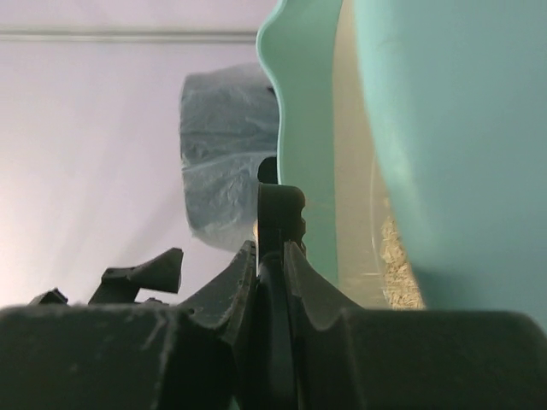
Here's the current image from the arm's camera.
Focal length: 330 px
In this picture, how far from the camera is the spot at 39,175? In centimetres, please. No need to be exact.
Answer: 86 cm
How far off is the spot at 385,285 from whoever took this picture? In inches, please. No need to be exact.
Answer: 14 in
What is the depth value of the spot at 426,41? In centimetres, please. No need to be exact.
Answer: 8 cm
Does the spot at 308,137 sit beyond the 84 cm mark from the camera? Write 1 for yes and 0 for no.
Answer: 0
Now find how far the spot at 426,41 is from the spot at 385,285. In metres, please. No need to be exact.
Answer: 0.32 m
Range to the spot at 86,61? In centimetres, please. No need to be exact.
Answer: 86 cm
